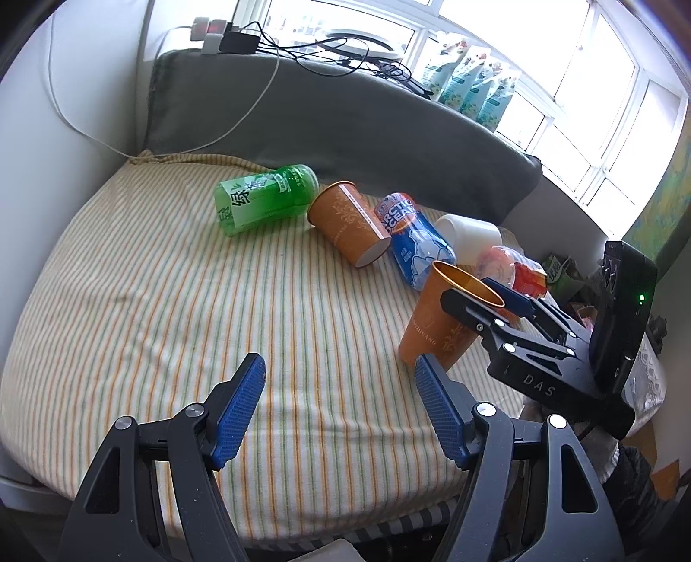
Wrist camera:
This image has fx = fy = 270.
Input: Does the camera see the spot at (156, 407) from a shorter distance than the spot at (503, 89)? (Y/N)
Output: Y
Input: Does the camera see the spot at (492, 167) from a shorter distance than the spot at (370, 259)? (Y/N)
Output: N
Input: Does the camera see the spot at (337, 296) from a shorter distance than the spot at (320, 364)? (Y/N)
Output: N
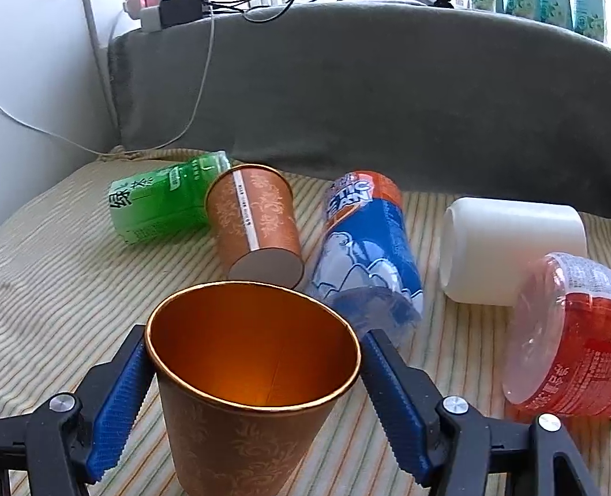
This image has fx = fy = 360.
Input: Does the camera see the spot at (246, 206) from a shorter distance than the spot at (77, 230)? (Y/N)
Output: Y
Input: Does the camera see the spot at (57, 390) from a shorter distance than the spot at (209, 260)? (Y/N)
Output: Y
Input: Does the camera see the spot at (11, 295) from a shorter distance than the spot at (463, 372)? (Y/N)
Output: N
